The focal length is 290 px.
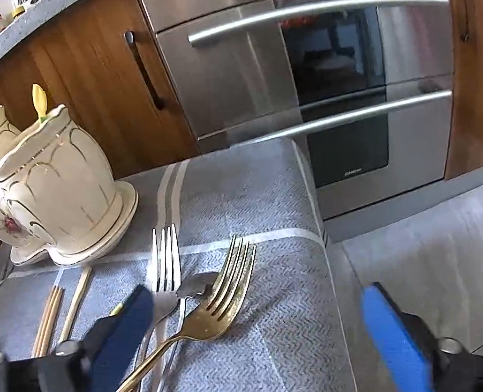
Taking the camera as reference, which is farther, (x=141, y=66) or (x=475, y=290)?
(x=475, y=290)

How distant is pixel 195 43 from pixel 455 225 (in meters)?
0.81

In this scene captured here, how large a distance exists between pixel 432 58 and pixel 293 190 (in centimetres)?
52.8

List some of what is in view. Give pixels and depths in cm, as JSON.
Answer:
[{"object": "grey tiled floor", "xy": [470, 257], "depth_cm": 58.2}, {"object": "gold fork", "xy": [208, 313], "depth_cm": 14.5}, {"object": "silver fork", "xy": [165, 280], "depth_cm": 18.3}, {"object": "steel oven", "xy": [307, 60], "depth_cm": 46.6}]

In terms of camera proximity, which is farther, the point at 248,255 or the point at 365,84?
the point at 365,84

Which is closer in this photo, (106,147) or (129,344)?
(129,344)

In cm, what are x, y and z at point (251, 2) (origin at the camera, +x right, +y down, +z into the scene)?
(1.2, -31.7, 39.6)

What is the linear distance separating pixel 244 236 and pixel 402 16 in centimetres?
52.9

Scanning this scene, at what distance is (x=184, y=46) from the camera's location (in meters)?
0.43

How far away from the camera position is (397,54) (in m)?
0.46

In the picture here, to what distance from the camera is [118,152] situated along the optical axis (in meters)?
0.52

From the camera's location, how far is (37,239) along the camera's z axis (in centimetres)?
22.0

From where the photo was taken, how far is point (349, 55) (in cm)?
46.6

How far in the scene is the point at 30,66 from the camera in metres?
0.38

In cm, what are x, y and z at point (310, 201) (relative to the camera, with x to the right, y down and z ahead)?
(5.2, 0.4, 21.3)

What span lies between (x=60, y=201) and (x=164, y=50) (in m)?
0.35

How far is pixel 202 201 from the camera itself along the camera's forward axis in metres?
0.23

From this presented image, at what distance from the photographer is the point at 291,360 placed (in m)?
0.12
